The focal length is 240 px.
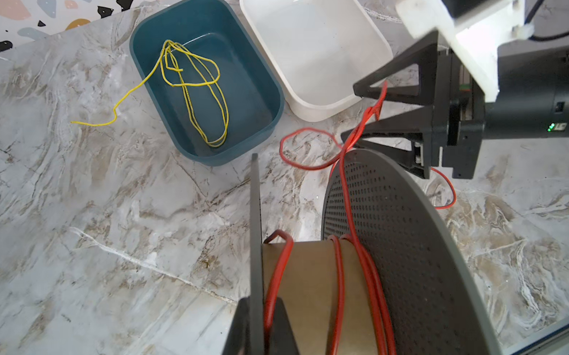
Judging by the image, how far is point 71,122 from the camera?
37.3cm

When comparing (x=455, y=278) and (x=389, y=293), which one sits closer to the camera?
(x=455, y=278)

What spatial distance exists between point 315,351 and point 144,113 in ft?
1.337

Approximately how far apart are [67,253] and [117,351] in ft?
0.487

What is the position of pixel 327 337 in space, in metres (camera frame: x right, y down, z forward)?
(0.019, 0.069, 0.115)

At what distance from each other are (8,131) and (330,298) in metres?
0.548

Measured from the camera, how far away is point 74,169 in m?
0.356

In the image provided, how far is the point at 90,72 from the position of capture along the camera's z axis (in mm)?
396

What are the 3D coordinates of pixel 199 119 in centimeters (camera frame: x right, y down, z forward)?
(-13.9, -8.8, 38.4)

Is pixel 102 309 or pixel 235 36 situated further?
pixel 235 36

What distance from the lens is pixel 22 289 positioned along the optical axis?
31.4 centimetres

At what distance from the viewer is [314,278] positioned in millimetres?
130

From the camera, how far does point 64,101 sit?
381 millimetres

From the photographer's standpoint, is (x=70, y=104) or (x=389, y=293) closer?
(x=389, y=293)

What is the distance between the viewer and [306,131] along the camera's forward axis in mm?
398

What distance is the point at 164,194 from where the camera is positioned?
35.8 centimetres

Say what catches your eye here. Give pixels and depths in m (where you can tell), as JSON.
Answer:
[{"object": "blue bin", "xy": [142, 71], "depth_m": 0.332}, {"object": "red cable", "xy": [340, 287]}, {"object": "white bin", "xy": [332, 109], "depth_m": 0.360}, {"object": "brown cardboard core", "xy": [308, 285], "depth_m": 0.127}, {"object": "coiled yellow wire", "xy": [207, 97]}]

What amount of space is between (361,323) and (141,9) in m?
0.564
